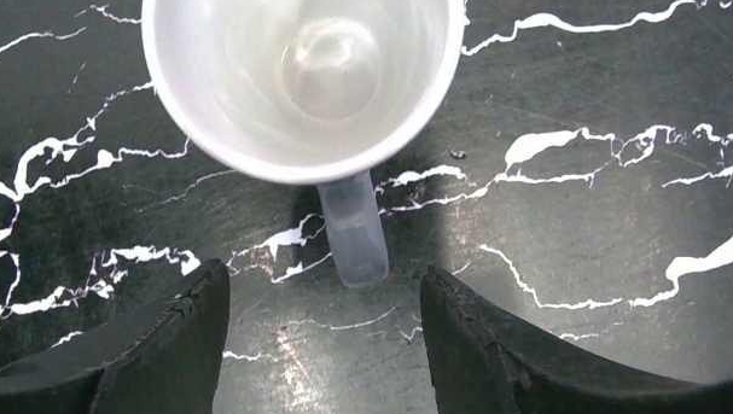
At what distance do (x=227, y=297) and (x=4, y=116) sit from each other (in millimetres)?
135

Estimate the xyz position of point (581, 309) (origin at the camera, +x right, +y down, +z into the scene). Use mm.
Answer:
(81, 39, 202)

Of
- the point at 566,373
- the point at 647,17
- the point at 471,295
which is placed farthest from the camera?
the point at 647,17

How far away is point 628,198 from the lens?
7.79 inches

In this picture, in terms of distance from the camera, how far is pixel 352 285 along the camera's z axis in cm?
20.1

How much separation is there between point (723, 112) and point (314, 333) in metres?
0.171

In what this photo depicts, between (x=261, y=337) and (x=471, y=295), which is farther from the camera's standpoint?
(x=261, y=337)

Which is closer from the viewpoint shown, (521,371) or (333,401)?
(521,371)

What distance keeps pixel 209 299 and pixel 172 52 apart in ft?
0.191

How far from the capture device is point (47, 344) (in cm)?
20.9

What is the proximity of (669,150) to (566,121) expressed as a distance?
0.038 meters

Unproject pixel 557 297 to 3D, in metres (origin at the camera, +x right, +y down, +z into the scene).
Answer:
(0.072, 0.034, 0.202)

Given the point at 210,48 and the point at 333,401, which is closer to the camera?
the point at 210,48

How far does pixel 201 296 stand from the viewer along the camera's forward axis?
0.115 m

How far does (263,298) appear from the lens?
20.5cm

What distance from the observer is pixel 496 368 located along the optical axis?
82mm

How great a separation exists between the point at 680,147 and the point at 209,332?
0.575ft

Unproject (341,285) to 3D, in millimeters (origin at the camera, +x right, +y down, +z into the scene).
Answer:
(-10, 31, 204)

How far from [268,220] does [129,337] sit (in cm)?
11.6

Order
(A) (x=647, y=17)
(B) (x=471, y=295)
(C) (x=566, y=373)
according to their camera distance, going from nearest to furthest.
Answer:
(C) (x=566, y=373) < (B) (x=471, y=295) < (A) (x=647, y=17)

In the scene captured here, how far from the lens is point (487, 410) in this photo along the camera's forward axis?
0.087 meters

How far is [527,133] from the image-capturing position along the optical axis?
7.75 inches

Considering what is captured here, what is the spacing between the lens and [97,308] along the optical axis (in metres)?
0.208
